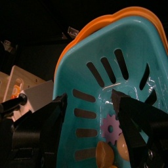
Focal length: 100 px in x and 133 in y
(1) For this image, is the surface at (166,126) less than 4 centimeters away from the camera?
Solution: no
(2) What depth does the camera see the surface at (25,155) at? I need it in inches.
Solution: 3 inches
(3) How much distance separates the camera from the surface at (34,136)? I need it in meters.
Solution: 0.07 meters
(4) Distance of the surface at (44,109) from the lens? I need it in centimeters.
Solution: 10 centimeters
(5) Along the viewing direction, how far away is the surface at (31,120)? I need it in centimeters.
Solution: 8 centimeters
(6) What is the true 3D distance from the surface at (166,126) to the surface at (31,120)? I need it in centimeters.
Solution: 10 centimeters
